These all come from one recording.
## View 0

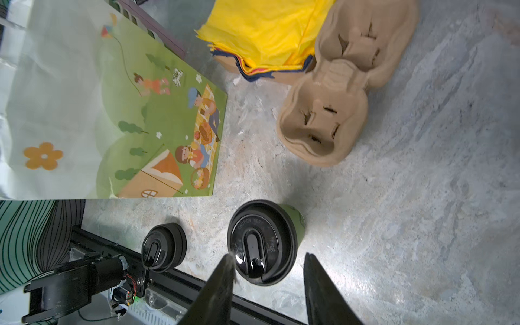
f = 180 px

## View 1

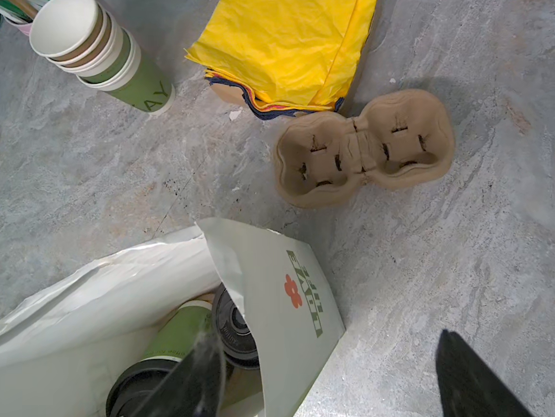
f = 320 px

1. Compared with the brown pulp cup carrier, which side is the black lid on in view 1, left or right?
Left
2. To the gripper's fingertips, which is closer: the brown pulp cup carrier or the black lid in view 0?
The black lid
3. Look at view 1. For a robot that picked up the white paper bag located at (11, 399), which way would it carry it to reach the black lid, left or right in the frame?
Right
